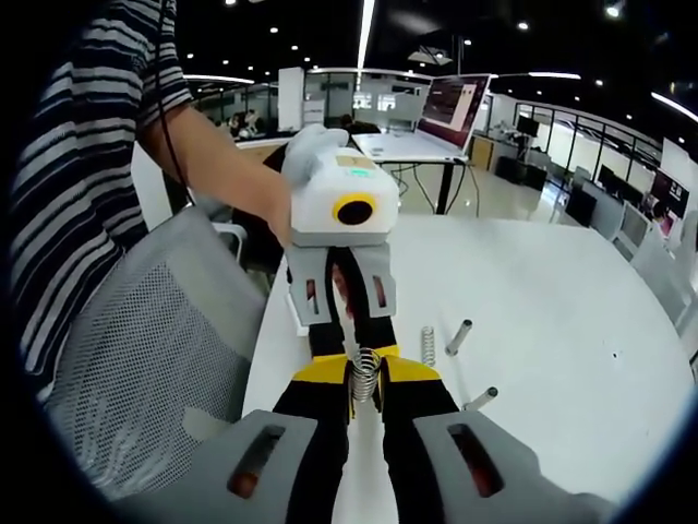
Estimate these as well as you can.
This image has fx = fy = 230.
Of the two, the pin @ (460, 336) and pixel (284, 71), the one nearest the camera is the pin @ (460, 336).
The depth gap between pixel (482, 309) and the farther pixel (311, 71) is three hundred seventy-two centimetres.
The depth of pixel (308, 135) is fourteen centimetres.
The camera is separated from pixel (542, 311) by thirty centimetres.
